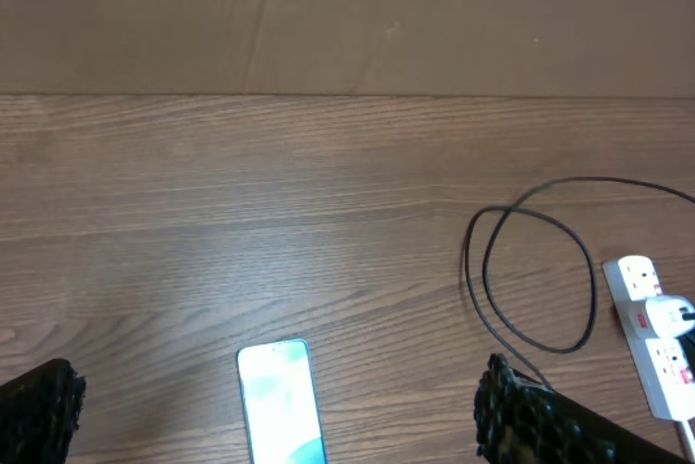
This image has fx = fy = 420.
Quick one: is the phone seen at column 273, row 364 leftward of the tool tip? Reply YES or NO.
YES
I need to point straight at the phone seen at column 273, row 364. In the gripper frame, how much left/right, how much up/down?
left 12 mm / down 245 mm
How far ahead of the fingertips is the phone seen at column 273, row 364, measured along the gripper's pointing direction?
about 267 mm
